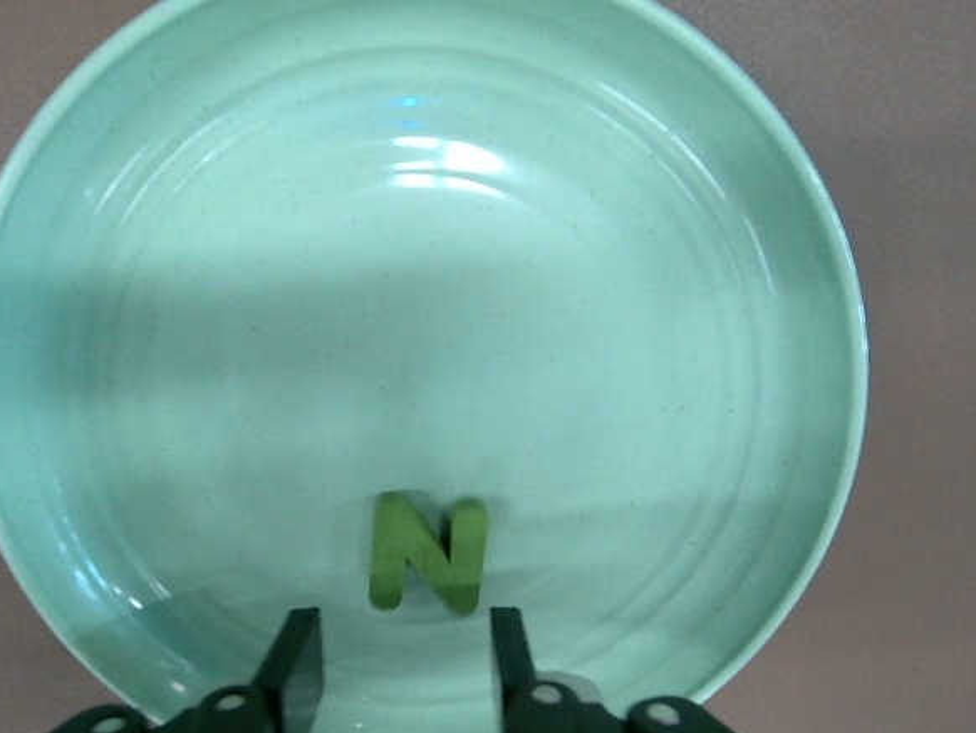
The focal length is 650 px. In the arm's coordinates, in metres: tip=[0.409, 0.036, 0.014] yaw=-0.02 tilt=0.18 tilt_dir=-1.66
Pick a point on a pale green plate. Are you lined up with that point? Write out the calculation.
Pale green plate: pixel (314, 255)
Spot straight below the gripper: (407, 606)
Offset right in the image ≈ -0.019 m
Offset up in the image ≈ 0.095 m
Image right, in the arm's axes = (cos(yaw), sin(yaw)) = (cos(-0.02), sin(-0.02)) = (1.000, -0.020)
Image up, in the arm's axes = (-sin(yaw), cos(yaw)) = (0.020, 1.000)
Move = offset right * image right + offset up * image up = -0.019 * (1.000, -0.020) + 0.095 * (0.020, 1.000) = (-0.017, 0.095) m
Target = tip + move = (0.409, 0.036) + (-0.017, 0.095) = (0.392, 0.131) m
Distance to move = sqrt((-0.017)^2 + 0.095^2) = 0.097 m
Lined up (within 0.02 m)? 0.097 >= 0.02, so no
